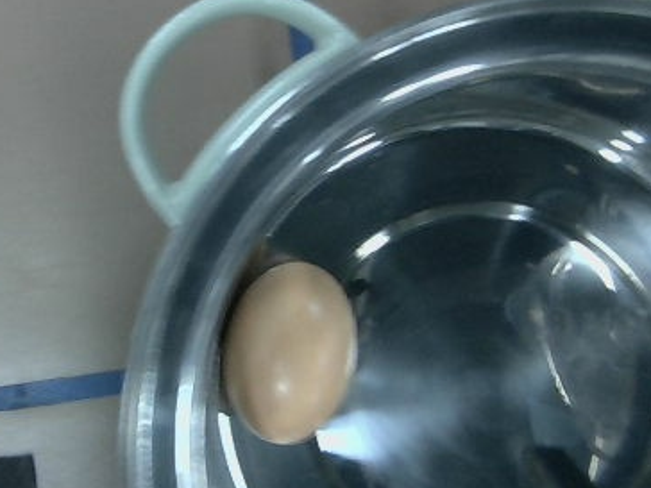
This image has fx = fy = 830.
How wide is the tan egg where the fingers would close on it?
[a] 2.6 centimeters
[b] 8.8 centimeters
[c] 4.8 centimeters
c
